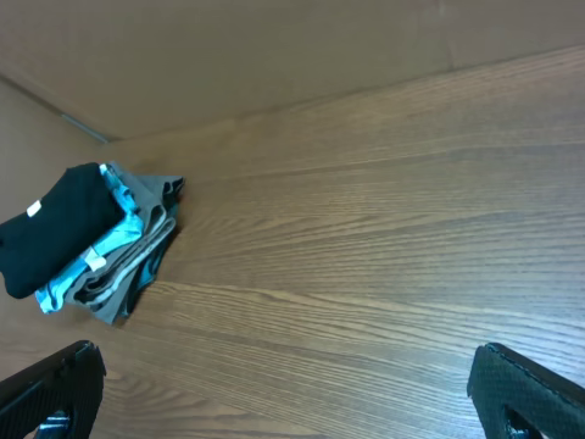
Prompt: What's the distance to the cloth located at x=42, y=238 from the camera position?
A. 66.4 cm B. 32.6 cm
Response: A

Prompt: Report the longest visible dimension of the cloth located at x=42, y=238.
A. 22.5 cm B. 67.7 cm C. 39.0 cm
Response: A

